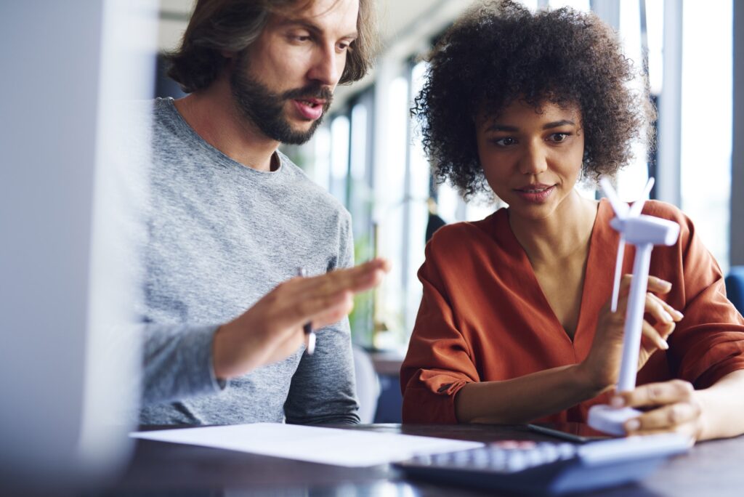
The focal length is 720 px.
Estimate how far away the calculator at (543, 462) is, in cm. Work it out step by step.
Edges: (395, 464), (690, 449)
Physical size across the view ≈ 25.5 cm
Apparent size = √((690 − 395)² + (464 − 449)²) = 295 px
Depth = focal length × physical size ÷ apparent size = 720 × 25.5 ÷ 295 = 62.2 cm
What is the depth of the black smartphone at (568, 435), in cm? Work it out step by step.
Edges: (525, 426), (605, 440)
Physical size across the view ≈ 10.7 cm
Apparent size = √((605 − 525)² + (440 − 426)²) = 81 px
Depth = focal length × physical size ÷ apparent size = 720 × 10.7 ÷ 81 = 95.1 cm
